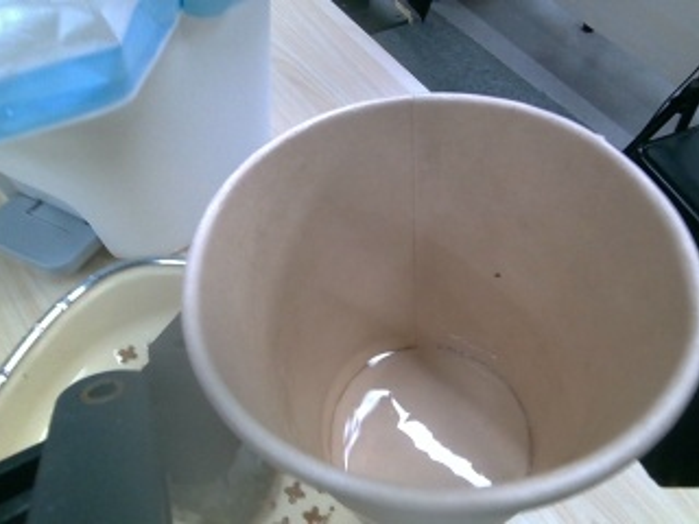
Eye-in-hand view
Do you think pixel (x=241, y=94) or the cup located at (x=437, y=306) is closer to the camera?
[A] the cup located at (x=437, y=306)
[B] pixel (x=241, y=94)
[A] the cup located at (x=437, y=306)
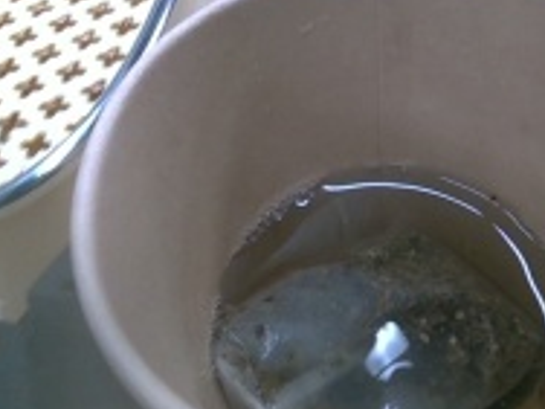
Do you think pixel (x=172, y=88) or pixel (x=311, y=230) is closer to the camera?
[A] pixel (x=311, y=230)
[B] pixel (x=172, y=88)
[B] pixel (x=172, y=88)
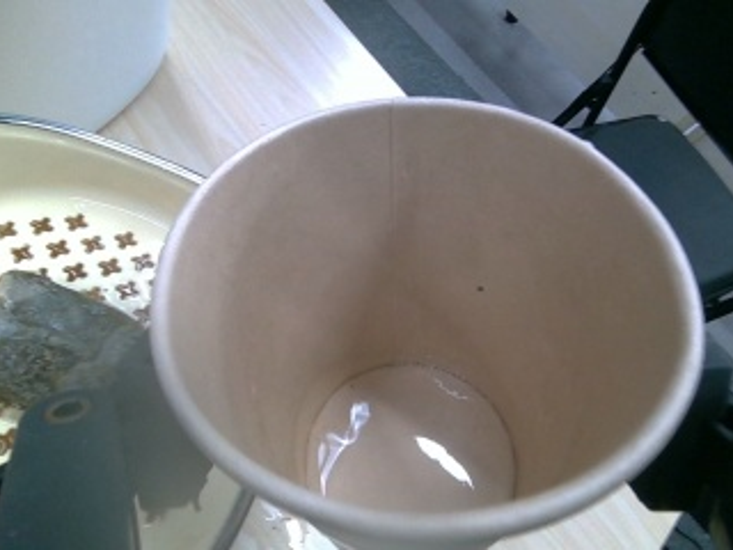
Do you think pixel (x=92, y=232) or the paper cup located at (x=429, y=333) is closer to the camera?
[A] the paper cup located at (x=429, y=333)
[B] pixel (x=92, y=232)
[A] the paper cup located at (x=429, y=333)
